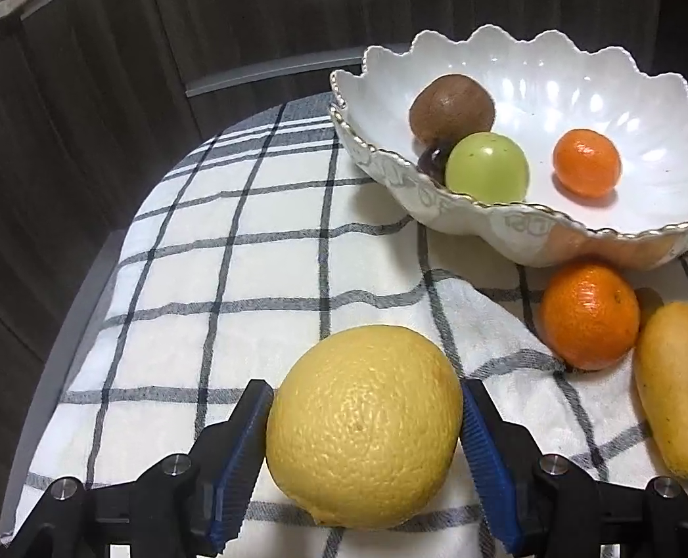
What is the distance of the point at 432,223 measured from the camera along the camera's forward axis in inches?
7.39

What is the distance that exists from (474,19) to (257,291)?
0.70 metres

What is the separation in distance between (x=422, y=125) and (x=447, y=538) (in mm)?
235

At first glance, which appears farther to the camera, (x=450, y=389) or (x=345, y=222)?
(x=345, y=222)

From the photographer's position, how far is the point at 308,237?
0.798 ft

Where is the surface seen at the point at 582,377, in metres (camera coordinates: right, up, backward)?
(0.104, -0.043, -0.151)

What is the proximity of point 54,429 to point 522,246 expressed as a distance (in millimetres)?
255

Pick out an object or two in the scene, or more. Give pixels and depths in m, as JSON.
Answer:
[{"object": "checked cloth", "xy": [238, 299], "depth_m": 0.217}, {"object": "yellow citrus", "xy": [363, 426], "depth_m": 0.085}]

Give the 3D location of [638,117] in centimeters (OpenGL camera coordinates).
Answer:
(24.2, 13.7, -24.9)

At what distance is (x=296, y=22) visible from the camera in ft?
2.11

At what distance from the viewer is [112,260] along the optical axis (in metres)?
1.03

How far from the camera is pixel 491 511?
71mm

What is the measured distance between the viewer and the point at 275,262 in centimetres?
23.3

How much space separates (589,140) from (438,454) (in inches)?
8.45

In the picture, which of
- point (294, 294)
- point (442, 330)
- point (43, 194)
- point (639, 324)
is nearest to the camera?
point (639, 324)

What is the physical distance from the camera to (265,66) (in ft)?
2.33

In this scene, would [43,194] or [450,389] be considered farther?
[43,194]

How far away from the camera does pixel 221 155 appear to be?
0.34 m
